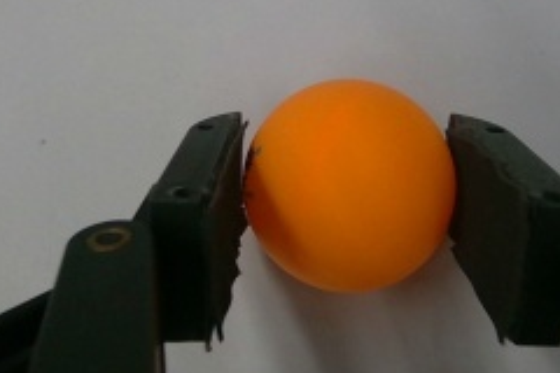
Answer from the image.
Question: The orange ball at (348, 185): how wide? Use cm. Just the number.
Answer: 3.5

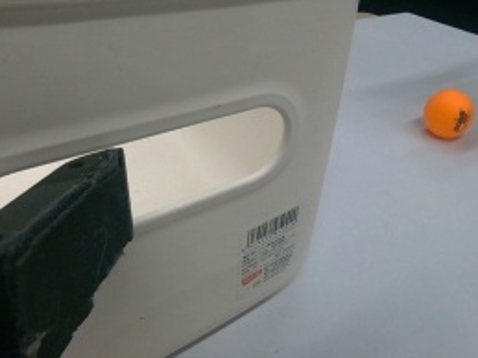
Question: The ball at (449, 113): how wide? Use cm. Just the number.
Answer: 3.9

